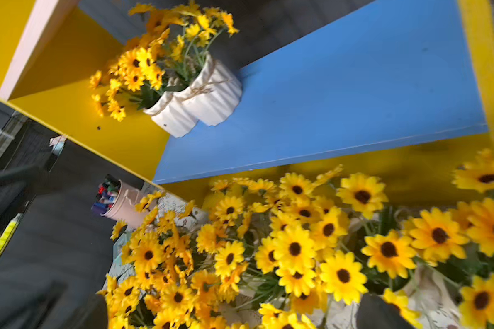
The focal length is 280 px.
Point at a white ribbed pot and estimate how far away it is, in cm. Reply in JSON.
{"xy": [209, 99], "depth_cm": 43.8}
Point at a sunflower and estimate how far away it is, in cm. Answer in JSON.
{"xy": [485, 306], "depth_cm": 17.5}
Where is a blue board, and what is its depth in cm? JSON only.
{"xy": [369, 85], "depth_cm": 29.9}
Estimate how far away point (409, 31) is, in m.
0.296
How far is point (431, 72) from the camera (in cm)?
25.7
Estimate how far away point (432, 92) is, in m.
0.248
